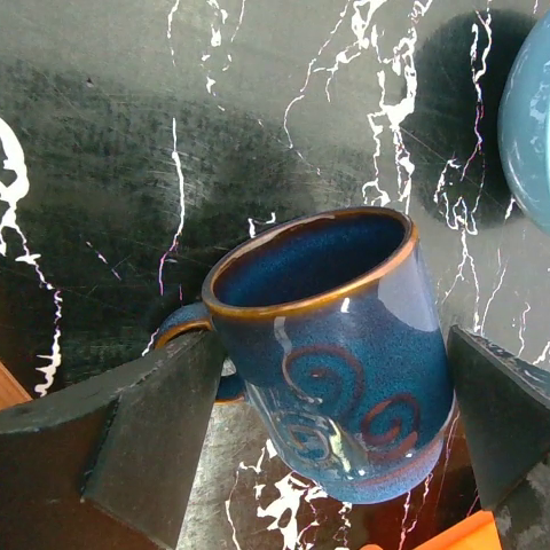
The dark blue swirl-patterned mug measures eighty-five millimetres across.
